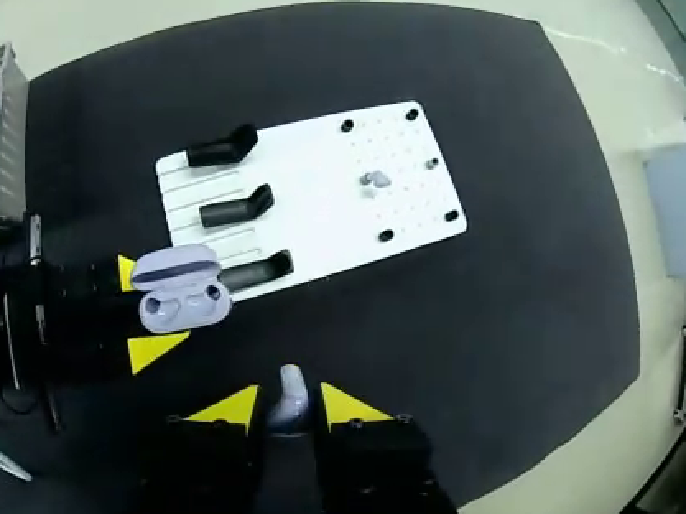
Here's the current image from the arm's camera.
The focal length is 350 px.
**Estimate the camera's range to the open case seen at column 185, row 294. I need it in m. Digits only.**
0.165

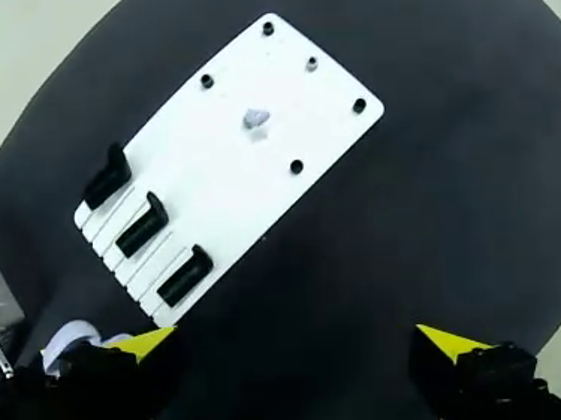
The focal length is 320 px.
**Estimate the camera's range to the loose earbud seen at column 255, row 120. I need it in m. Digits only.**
0.250

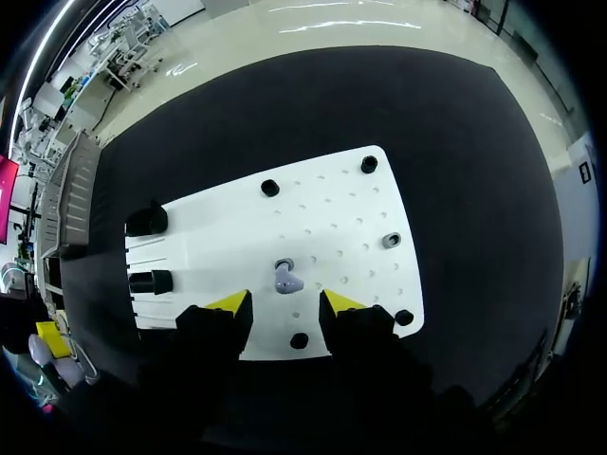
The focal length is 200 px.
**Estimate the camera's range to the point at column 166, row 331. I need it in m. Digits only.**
0.156

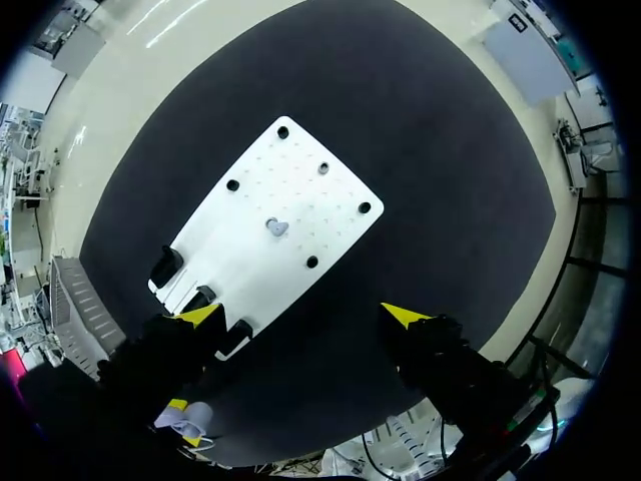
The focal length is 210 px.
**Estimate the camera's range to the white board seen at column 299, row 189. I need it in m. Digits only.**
0.224

